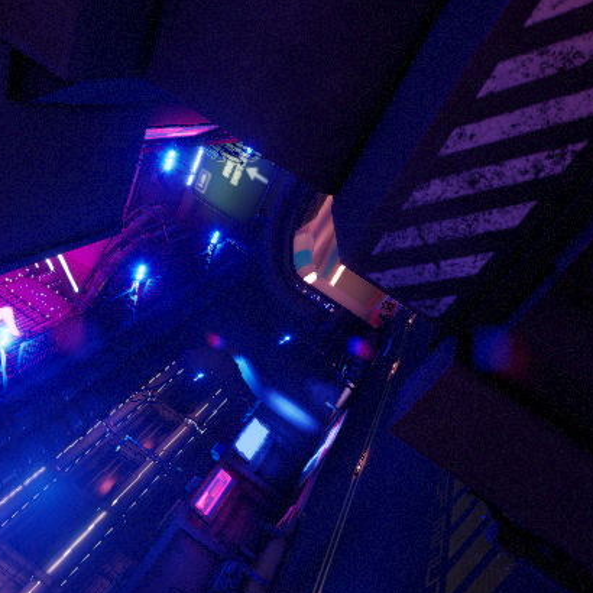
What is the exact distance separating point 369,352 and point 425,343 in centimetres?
1435

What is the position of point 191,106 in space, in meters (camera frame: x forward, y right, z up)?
(3.94, -0.86, 1.53)

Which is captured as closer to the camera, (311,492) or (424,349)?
(424,349)

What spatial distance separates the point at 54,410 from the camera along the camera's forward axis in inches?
743

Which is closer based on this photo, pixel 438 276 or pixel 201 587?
pixel 438 276

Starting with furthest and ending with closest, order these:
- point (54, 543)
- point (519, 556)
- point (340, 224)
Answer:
point (54, 543) > point (519, 556) > point (340, 224)

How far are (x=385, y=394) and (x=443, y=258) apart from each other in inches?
728

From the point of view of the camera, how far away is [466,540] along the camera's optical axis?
23.2ft

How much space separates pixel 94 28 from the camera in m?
3.67

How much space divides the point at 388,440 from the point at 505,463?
12869 millimetres

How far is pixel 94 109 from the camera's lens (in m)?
5.93

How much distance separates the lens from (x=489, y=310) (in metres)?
3.16

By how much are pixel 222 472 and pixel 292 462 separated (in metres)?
6.46

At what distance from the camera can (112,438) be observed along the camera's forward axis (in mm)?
31718

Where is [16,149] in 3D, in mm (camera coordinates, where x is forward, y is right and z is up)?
(5171, -3086, 1589)

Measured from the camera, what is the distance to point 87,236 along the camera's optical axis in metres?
7.20

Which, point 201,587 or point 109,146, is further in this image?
point 201,587

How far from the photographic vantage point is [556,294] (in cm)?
274

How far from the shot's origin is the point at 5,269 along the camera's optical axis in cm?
590

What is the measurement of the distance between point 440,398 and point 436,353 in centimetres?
50

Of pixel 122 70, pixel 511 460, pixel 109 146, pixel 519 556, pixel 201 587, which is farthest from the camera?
pixel 201 587

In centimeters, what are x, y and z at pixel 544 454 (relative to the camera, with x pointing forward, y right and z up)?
(291, 157, -101)

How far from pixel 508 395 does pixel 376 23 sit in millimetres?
2581
